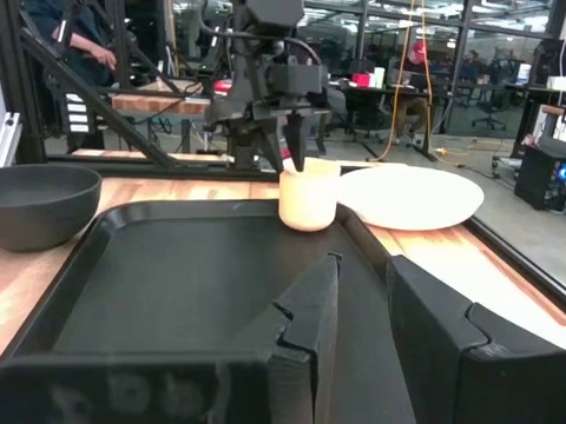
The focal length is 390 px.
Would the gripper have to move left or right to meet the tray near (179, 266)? left
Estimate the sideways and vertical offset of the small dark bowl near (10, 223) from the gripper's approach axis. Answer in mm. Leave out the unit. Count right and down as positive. [-345, 92]
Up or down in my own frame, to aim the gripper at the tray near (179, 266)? down
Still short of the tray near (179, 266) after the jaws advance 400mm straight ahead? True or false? False
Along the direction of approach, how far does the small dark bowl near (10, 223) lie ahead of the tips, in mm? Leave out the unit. 267
